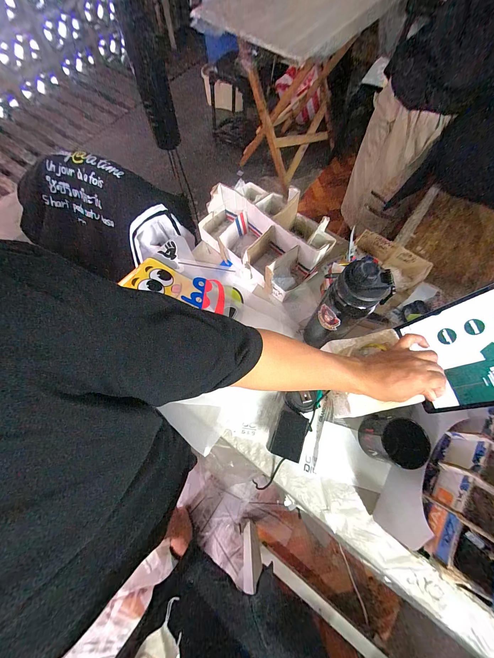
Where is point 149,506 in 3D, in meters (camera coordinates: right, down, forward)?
(-0.145, 0.264, 0.362)

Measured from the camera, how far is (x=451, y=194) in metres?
0.817

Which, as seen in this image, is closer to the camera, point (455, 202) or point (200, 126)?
point (455, 202)

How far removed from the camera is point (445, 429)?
16.87 inches

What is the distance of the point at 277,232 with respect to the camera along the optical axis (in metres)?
0.580

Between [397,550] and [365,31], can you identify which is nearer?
[397,550]

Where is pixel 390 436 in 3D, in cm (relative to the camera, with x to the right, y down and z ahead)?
(25.6, 19.2, 43.7)

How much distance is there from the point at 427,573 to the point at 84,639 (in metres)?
1.297

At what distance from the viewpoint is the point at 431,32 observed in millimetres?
646

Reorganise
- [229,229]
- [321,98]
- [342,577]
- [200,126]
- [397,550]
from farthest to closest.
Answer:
1. [200,126]
2. [321,98]
3. [342,577]
4. [229,229]
5. [397,550]

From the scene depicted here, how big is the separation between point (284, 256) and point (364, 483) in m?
0.496

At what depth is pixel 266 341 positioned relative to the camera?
0.327 meters

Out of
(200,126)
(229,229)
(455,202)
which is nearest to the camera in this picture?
(229,229)

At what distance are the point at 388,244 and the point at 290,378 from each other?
47.9cm

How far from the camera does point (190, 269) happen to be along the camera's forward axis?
633 millimetres

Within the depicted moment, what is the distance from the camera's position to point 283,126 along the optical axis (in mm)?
1929

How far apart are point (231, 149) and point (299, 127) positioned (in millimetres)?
605

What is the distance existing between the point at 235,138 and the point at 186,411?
2.488m

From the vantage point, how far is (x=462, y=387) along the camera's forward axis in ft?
1.269

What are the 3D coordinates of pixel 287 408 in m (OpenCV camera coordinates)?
(0.087, 0.172, 0.528)

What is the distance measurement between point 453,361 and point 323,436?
0.265 metres

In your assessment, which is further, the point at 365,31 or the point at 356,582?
the point at 365,31

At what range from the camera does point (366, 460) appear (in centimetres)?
48.9
